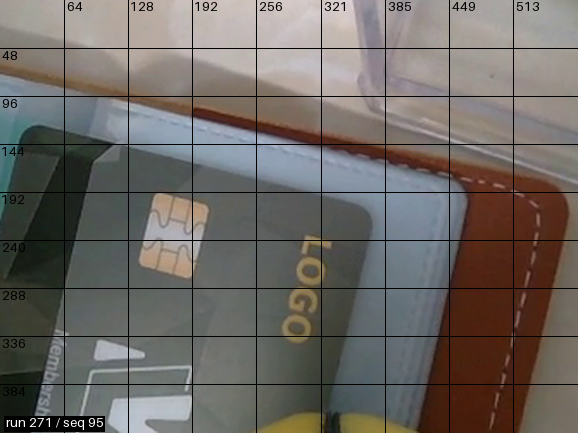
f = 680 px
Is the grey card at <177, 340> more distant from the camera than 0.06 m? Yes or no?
yes
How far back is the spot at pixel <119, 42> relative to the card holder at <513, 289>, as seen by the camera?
about 0.027 m
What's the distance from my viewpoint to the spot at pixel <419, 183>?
about 0.091 m
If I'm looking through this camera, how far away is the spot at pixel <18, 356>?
about 0.104 m
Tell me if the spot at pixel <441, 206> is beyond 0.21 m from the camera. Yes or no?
no
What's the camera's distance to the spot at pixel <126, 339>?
about 0.099 m
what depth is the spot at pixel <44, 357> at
about 0.103 m
